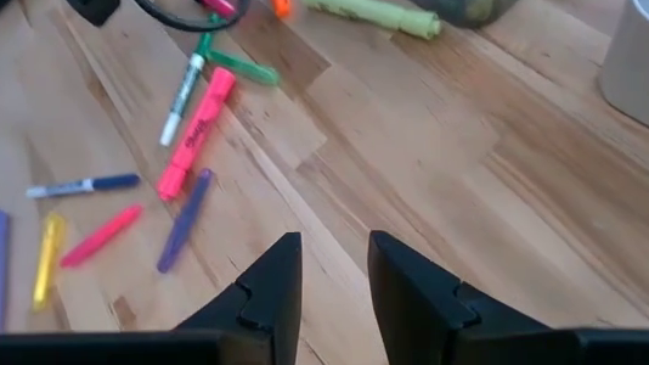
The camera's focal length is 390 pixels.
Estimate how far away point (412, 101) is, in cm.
28.8
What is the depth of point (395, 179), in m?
0.274
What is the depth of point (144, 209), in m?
0.342
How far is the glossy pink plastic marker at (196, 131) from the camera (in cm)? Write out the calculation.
Real span: about 12.2 cm
Opposite edges: (162, 199), (227, 71)
Span in pixels = sqrt((227 - 162)^2 + (199 - 71)^2) = 144 px
Distance from the camera = focal length * real span / span in pixels = 390 * 12.2 / 144 = 33.0 cm
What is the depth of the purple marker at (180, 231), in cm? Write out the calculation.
Real span: about 8.8 cm
Opposite edges: (163, 271), (207, 169)
Span in pixels = sqrt((207 - 163)^2 + (271 - 169)^2) = 111 px
Distance from the camera = focal length * real span / span in pixels = 390 * 8.8 / 111 = 30.9 cm
